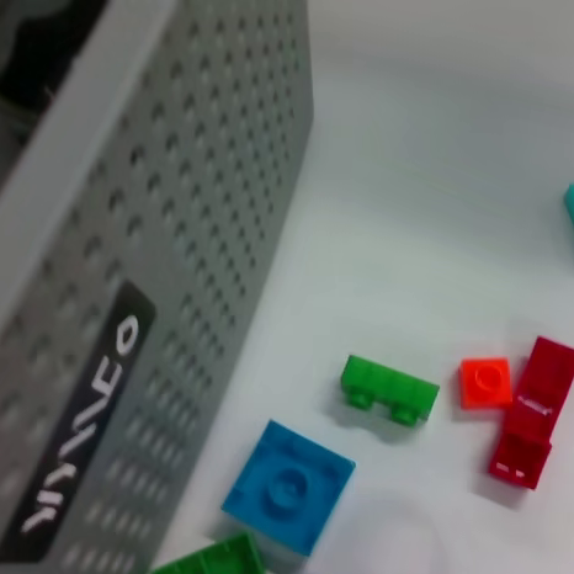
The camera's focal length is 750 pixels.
1. Of the blue block at (285, 493) and the red block at (517, 461), how many sit further right in the photo than the red block at (517, 461): none or one?
none
2. With only a small cloth at hand, which would be easier to cover completely, the red block at (517, 461) or the blue block at (285, 493)?
the red block
3. If the image were rotated 90 degrees clockwise, would the blue block at (285, 493) be above or below the red block at (517, 461)?
above
